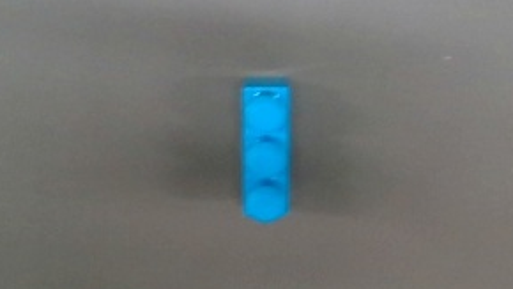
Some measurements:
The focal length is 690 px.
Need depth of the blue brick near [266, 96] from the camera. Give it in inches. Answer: ~18.2 inches
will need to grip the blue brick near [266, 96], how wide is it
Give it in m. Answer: ~0.032 metres
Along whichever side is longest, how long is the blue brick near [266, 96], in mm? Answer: ~97 millimetres
